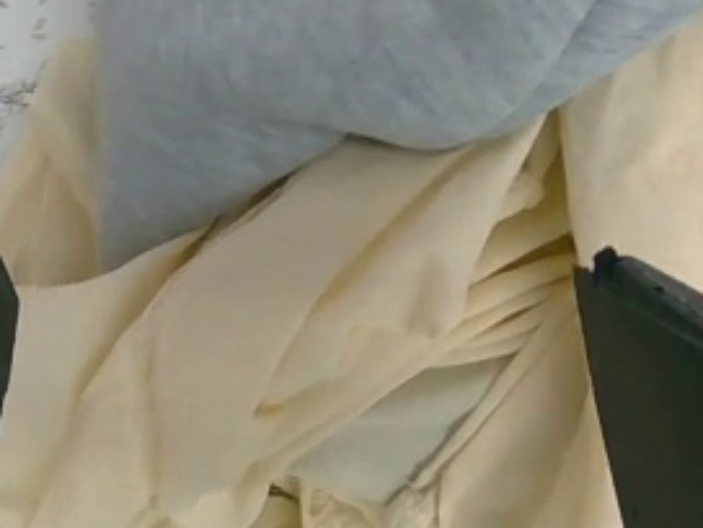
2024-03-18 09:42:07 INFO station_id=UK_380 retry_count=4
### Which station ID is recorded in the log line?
The station ID in the log line is UK_380.

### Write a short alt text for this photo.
Rumpled fabrics between black gripper jaws

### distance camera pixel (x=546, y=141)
approx. 25.4 centimetres

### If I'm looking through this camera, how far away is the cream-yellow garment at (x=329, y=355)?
approx. 25.6 centimetres

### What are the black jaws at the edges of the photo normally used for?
Gripping and picking things up

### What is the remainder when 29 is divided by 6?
5

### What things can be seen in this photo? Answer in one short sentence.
There is grey fabric, crumpled cream-yellow fabric, a pale patch between the folds, and black gripper parts at the sides.

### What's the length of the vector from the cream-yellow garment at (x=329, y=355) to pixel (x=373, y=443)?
approx. 5.3 centimetres

